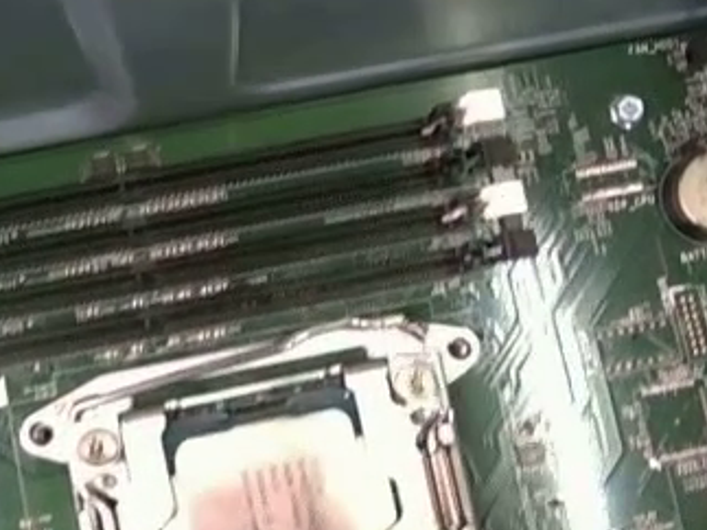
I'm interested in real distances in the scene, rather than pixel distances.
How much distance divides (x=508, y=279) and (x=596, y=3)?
0.062 meters

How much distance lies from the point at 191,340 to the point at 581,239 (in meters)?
0.092

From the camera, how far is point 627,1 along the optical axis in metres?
0.193

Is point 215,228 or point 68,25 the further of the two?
point 215,228

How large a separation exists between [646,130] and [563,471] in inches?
3.23

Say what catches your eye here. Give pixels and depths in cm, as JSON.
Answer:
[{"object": "motherboard socket", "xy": [281, 487], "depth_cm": 18.2}]

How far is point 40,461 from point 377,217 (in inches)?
3.61

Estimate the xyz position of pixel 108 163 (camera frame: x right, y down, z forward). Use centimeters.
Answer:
(-5.5, -2.3, 19.2)

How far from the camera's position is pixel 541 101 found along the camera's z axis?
21.0 centimetres

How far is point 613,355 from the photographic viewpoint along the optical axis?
205mm

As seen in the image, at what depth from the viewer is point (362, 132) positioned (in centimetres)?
20.0

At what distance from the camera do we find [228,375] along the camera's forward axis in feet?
0.616

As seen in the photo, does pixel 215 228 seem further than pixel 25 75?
Yes

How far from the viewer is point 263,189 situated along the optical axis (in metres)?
0.196

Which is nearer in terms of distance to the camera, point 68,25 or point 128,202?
point 68,25

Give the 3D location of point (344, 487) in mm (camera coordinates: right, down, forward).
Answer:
(-2, 47, 184)

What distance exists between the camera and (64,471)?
18.3 cm

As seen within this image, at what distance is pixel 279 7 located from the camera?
0.152 metres
